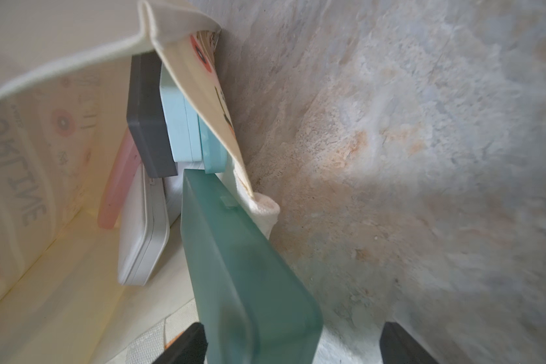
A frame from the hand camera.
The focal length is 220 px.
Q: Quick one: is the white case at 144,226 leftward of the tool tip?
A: Yes
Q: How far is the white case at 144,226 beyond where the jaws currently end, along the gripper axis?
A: I'd say 13.4 cm.
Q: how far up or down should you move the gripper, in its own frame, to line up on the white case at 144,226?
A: Move the gripper 3.4 cm down.
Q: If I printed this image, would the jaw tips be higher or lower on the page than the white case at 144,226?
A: The jaw tips are lower in the image.
